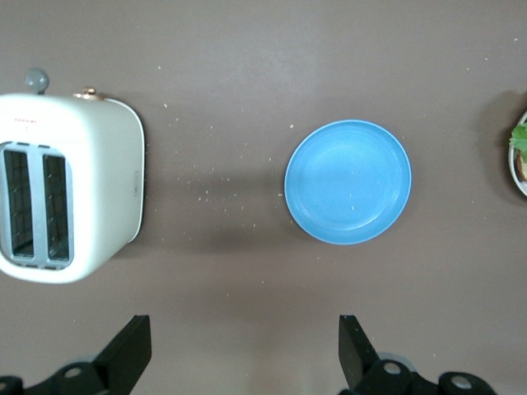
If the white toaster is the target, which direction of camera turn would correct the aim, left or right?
Left.

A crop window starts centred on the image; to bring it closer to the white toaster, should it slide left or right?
Left.

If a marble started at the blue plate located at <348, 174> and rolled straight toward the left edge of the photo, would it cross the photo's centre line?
Yes.

